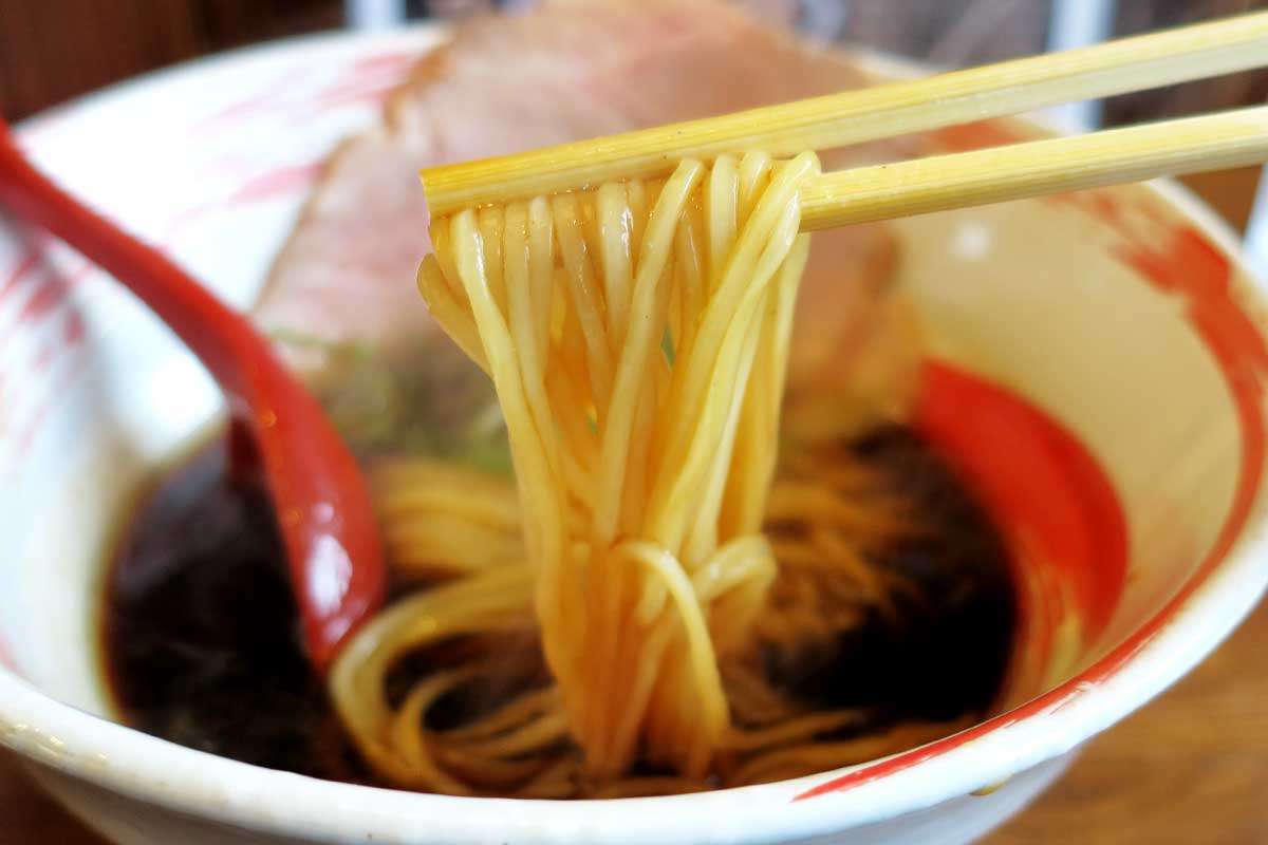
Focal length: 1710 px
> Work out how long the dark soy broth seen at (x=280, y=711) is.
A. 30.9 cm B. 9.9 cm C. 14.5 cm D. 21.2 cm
C
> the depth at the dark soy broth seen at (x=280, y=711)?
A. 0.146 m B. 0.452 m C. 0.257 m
C
